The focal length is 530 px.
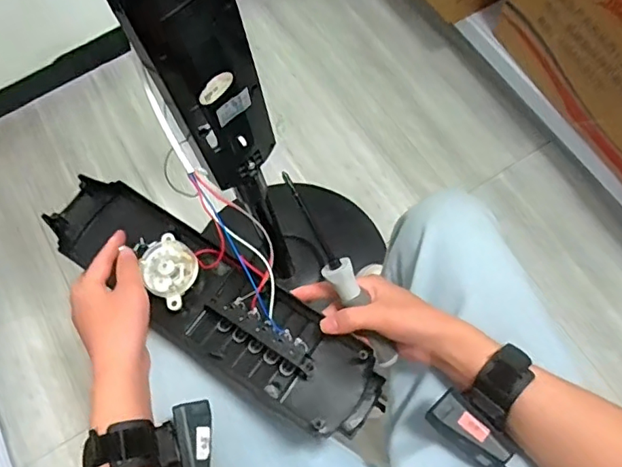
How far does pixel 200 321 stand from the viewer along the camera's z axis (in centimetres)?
49.2

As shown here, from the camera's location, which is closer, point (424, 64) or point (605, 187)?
point (605, 187)

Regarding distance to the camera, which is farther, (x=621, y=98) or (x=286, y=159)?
(x=286, y=159)

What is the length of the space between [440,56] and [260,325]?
1.064 metres

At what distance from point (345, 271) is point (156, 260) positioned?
0.172 m

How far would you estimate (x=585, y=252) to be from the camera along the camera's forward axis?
3.662 feet

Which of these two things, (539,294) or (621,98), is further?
(539,294)

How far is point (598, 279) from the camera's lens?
1080mm

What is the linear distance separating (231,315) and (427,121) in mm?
893

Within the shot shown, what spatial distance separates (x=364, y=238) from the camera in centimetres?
109.4

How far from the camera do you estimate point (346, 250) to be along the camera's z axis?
1088mm

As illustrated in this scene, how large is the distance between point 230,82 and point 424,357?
1.014ft

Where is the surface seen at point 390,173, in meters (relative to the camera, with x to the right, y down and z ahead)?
(0.179, -0.136, 1.194)

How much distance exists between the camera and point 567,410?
40.8cm

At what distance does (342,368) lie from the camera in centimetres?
46.9

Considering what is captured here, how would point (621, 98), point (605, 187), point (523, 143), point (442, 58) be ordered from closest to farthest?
point (621, 98)
point (605, 187)
point (523, 143)
point (442, 58)

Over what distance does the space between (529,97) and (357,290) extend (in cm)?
83.1

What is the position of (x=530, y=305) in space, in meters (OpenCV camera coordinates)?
(0.438, 0.144, 1.053)

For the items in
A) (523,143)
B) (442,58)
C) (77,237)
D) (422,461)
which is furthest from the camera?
(442,58)

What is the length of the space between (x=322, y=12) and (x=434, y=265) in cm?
110.4

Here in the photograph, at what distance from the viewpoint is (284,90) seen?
130.6 centimetres

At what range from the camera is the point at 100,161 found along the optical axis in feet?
4.185

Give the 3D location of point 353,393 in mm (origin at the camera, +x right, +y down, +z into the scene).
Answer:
(37, 139, 460)
